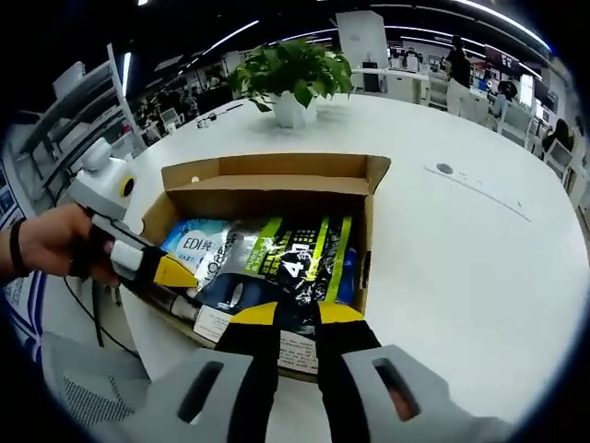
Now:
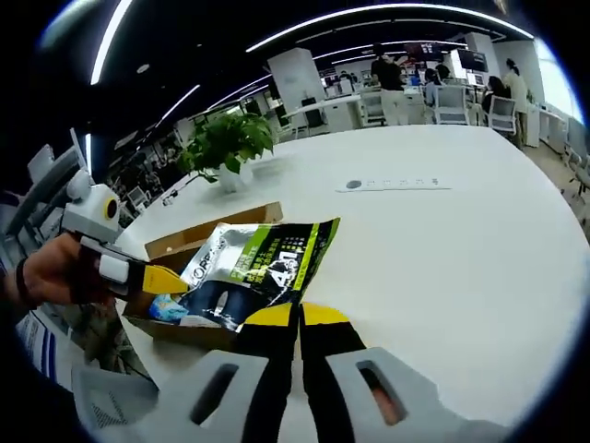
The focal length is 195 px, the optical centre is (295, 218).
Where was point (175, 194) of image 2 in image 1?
[214, 118]
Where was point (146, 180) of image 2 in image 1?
[181, 104]
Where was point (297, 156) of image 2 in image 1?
[369, 111]
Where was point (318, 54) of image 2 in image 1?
[390, 24]
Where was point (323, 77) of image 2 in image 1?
[388, 48]
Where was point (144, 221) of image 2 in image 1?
[170, 142]
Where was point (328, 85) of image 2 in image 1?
[393, 56]
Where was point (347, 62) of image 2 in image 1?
[417, 41]
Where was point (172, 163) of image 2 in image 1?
[214, 91]
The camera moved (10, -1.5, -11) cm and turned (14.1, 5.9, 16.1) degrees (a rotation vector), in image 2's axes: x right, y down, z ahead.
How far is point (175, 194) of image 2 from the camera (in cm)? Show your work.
Same point in image 1: (214, 118)
Lens distortion: too large to triangulate
Estimated depth ≈ 111.9 cm
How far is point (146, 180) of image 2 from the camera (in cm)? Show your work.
Same point in image 1: (181, 104)
Lens distortion: too large to triangulate
Estimated depth ≈ 453.2 cm
